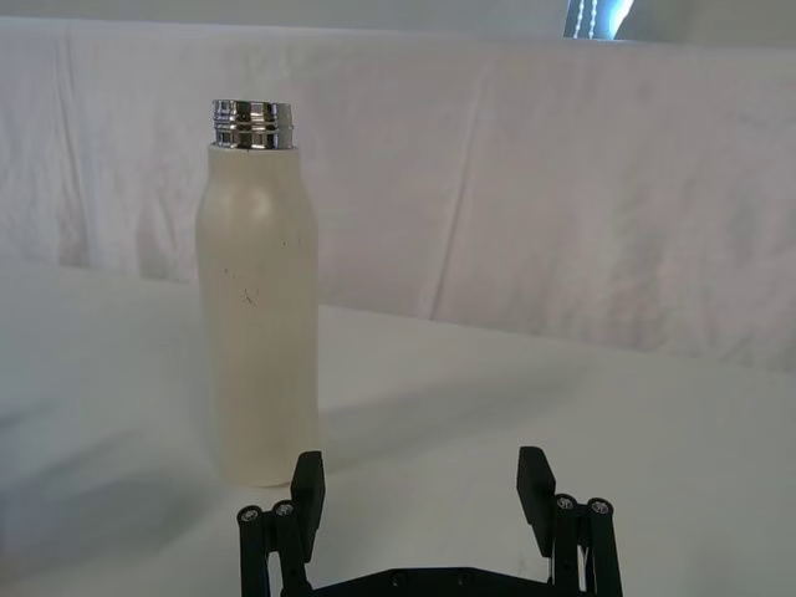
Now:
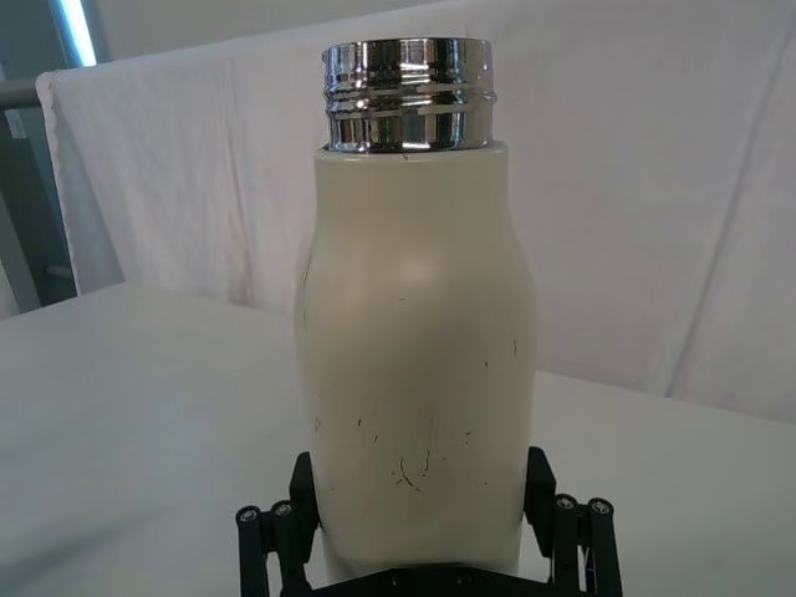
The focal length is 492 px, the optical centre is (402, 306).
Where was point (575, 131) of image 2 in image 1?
[364, 136]
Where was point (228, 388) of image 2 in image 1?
[87, 328]
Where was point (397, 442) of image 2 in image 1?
[250, 273]
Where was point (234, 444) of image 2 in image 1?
[105, 362]
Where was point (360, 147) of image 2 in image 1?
[231, 145]
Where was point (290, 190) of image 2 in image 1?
[131, 165]
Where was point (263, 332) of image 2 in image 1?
[110, 288]
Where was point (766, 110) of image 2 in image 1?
[474, 134]
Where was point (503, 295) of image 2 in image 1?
[293, 210]
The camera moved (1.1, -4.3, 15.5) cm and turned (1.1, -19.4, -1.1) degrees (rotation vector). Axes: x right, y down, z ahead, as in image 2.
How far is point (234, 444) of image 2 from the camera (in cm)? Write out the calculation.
Same point in image 1: (105, 362)
Lens distortion: small
Without the rotation = (105, 362) rotated by (-1.1, 19.4, 1.1) degrees = (299, 360)
Shift in y = 360 - 444 = -84 px
Pixels from centre = 360 - 306 = 54 px
Depth = (focal length · move down - pixels from centre · move ahead) / shift = (492 · (-4.3) - 54 · 15.5) / (-84) = (-2115.6 - 837) / (-84) = -2952.6 / (-84) = 35.1 cm
